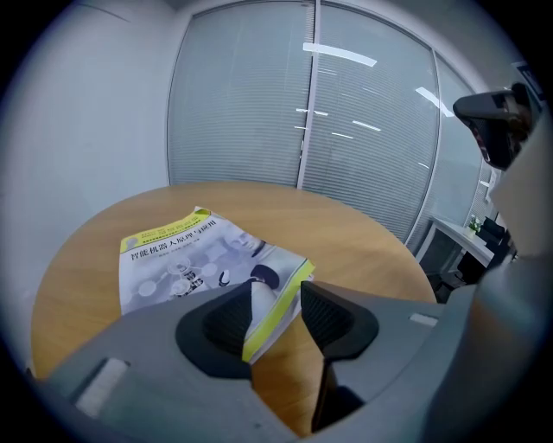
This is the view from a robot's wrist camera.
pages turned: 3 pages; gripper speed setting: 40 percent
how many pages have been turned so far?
3 pages have been turned so far.
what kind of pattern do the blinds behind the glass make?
thin horizontal lines
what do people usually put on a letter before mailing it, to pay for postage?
a stamp
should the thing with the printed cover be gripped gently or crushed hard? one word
gently
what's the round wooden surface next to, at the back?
it's next to a glass partition with blinds.
Camera distance of the spot at (351, 219)? Answer in a sentence.
The range from the camera to the spot at (351, 219) is 417 mm.
